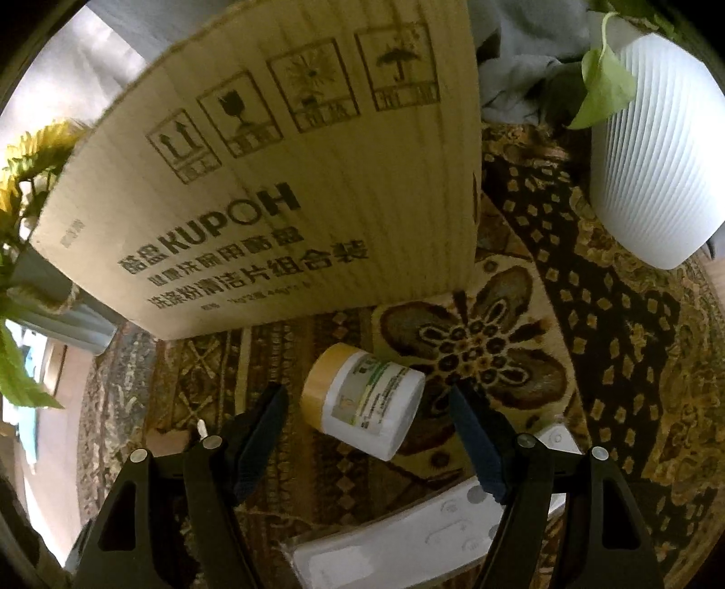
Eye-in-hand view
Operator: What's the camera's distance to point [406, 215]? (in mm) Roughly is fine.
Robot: 95 millimetres
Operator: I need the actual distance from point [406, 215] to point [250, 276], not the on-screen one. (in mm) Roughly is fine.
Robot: 74 millimetres
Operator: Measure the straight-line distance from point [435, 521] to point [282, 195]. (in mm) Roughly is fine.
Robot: 135 millimetres
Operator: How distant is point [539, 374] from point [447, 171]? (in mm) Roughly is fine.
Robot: 103 millimetres
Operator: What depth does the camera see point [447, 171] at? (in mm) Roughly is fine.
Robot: 77 millimetres
